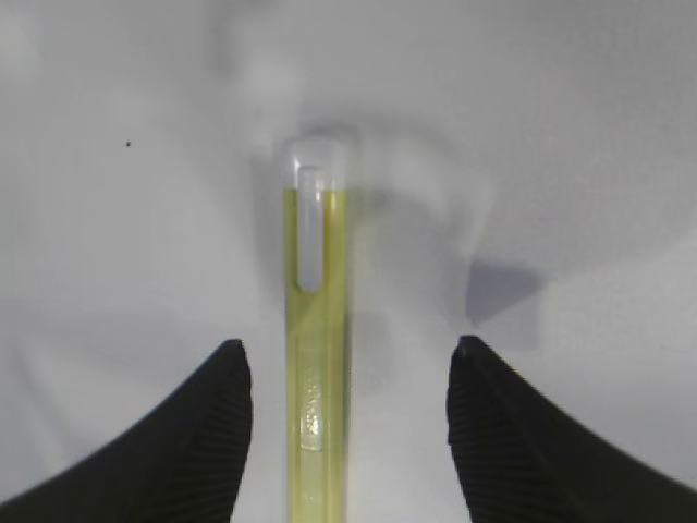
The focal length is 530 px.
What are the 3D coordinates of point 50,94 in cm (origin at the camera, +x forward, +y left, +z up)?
(14.5, 8.1, 3.9)

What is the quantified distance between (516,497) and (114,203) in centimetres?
12.4

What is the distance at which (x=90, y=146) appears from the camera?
0.480 feet

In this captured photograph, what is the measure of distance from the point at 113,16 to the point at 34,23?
23 mm

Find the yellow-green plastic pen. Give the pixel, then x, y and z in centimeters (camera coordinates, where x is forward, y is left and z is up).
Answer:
(317, 359), at (14.4, 0.9, -3.2)

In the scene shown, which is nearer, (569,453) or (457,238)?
(569,453)

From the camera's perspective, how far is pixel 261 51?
13.2 centimetres

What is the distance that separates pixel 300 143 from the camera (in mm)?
135

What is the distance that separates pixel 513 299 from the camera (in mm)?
135

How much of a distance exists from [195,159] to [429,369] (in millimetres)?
84

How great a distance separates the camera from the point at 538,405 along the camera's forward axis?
87mm

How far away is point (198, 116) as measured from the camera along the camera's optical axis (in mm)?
139

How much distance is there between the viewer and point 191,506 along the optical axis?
79mm

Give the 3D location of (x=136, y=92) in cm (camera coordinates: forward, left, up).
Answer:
(14.0, 5.6, 3.9)

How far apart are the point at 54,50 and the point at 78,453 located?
0.124 m

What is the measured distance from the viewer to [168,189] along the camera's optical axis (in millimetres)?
145

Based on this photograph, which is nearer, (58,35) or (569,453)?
(569,453)

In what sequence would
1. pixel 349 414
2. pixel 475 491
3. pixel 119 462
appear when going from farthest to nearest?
1. pixel 349 414
2. pixel 475 491
3. pixel 119 462
